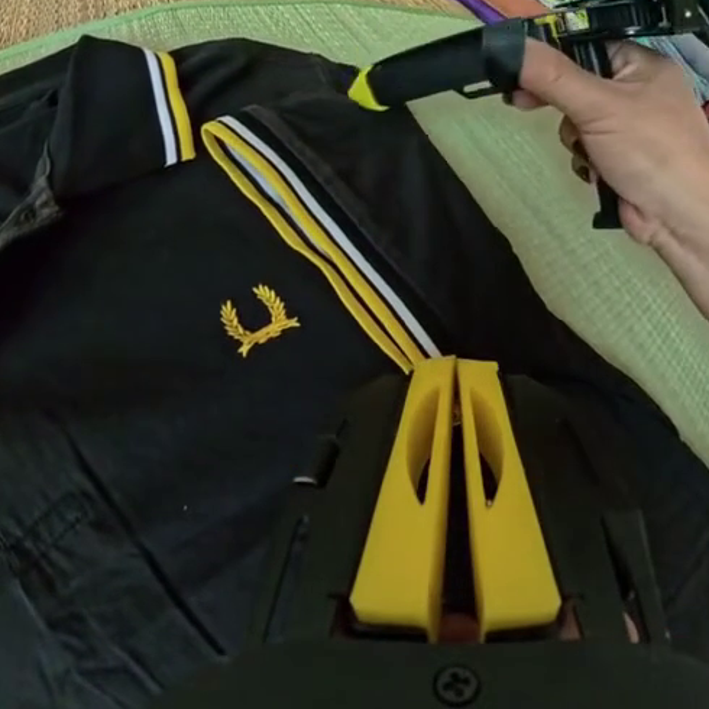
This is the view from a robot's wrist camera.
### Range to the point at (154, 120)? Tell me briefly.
The depth is 22.3 cm.

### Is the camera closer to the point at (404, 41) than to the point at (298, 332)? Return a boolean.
false

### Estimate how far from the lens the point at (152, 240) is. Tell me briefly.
Roughly 20.2 cm.

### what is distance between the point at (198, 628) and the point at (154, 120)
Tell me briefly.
I get 27.2 cm.

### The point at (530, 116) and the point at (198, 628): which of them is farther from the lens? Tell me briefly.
My answer is the point at (530, 116).

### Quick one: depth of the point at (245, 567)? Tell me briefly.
15.3 cm or so.

